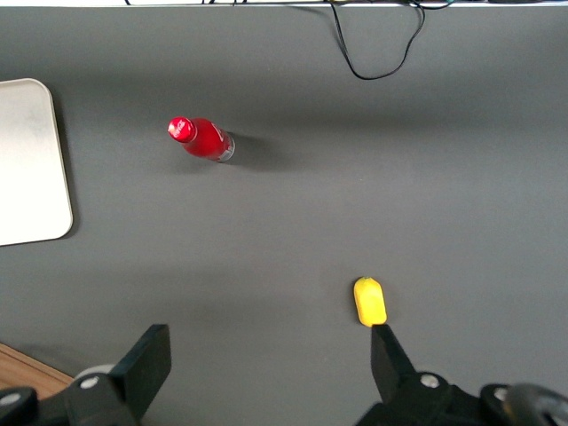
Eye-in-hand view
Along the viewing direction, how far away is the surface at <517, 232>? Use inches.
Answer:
I'd say 24.1 inches.
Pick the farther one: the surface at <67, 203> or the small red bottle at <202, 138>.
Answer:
It would be the surface at <67, 203>.
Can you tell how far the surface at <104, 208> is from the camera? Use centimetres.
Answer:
That's 60.8 centimetres.
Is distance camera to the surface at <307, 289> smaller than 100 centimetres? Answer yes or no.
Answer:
yes
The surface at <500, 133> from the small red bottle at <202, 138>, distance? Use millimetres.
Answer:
They're about 489 millimetres apart.
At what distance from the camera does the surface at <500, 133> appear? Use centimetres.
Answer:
I'd estimate 59.4 centimetres.
